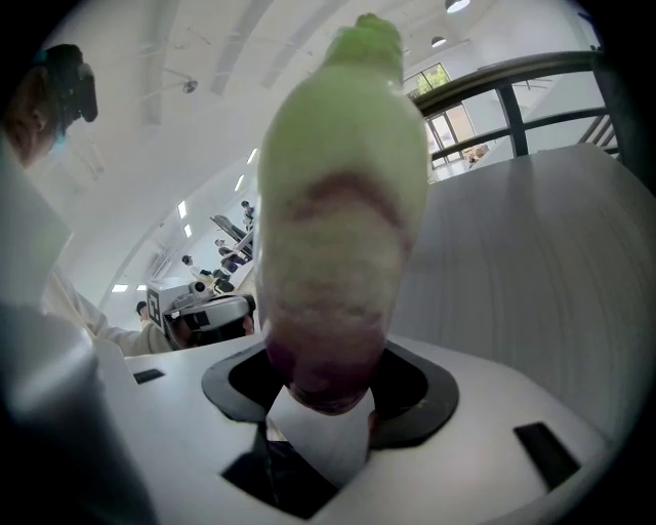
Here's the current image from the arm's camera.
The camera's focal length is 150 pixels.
Prompt: Is it more than 600 millimetres from the camera to the spot at pixel [470, 249]? (yes/no)
Response: no

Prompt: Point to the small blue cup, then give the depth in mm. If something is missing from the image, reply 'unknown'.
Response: unknown

